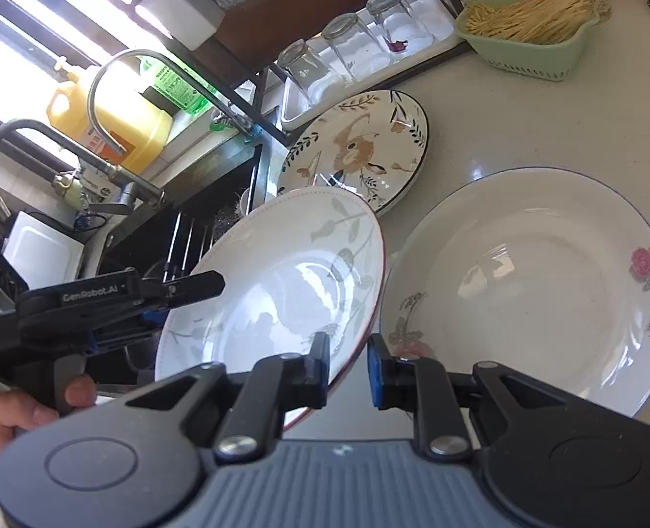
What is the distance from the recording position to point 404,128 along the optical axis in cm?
35.4

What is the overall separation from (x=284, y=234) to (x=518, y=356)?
17.6cm

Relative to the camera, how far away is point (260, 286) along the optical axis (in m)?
0.225

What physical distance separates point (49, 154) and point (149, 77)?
2.012ft

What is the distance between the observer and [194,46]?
343 mm

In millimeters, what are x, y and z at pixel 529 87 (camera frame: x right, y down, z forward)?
(204, -177, 285)

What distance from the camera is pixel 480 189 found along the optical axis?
244 mm

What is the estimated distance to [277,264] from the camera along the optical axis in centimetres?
22.4

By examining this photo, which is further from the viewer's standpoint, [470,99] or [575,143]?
[470,99]

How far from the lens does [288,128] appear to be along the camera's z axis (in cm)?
47.2

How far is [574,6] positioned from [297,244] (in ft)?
1.034

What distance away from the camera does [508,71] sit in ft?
1.006

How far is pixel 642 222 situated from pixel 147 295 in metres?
0.313

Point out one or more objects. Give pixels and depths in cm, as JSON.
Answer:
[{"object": "pink rose", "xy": [644, 263], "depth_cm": 15.9}]

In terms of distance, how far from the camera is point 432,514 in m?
0.039

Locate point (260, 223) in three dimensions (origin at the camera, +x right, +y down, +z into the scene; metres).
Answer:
(-0.042, -0.026, 0.232)

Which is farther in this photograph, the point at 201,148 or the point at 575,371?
the point at 201,148

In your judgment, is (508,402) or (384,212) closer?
(508,402)
